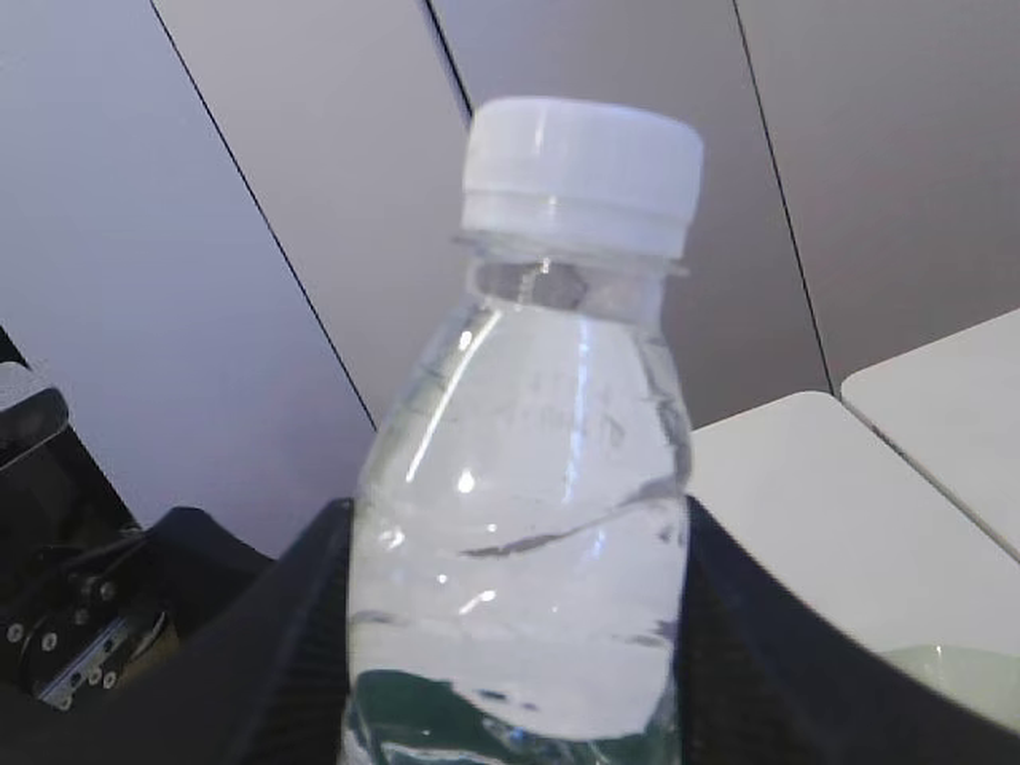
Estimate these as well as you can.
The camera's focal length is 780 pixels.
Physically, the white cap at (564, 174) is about 3.2 cm in length.
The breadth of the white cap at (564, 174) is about 1.8 cm.
